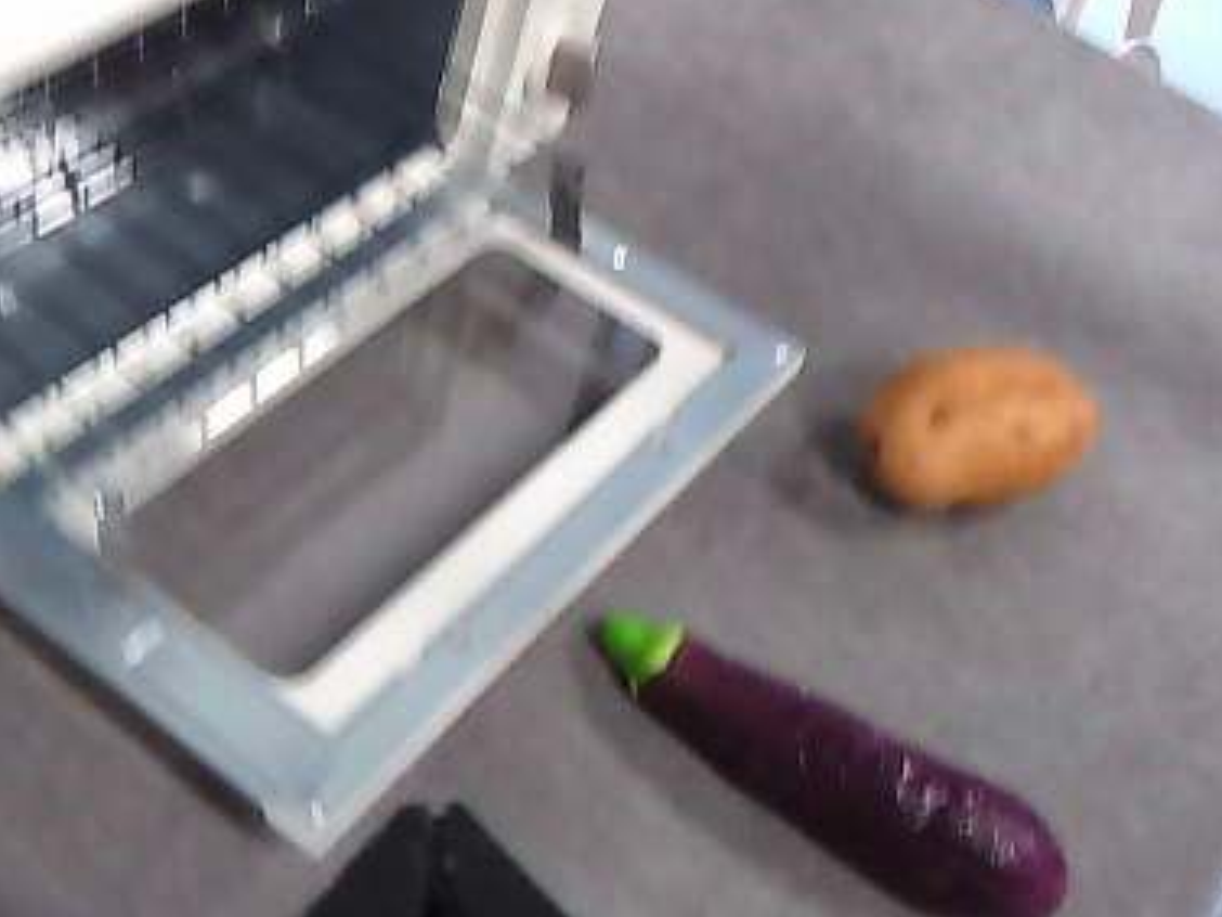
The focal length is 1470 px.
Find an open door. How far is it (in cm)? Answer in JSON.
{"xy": [427, 505], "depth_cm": 55.6}
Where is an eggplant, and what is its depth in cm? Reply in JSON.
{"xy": [849, 772], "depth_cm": 47.9}
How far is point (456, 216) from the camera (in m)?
0.597
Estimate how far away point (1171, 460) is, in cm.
64.1
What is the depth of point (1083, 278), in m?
0.705
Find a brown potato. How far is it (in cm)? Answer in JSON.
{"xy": [979, 427], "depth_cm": 56.0}
